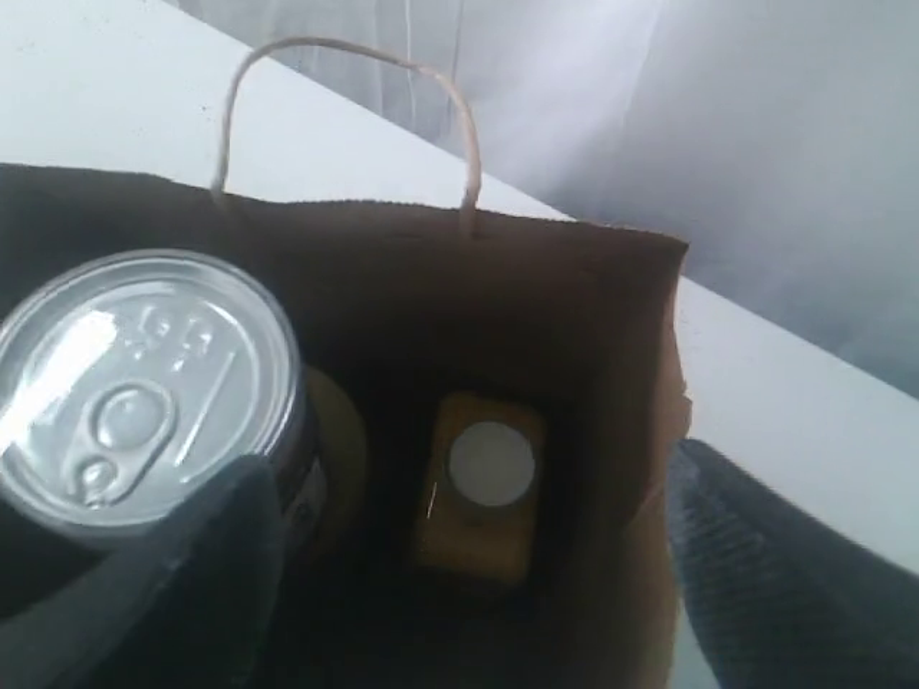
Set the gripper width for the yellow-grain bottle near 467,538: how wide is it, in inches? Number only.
1.9
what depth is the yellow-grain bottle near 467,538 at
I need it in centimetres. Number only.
29.7
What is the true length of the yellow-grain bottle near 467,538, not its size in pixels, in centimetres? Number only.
7.4
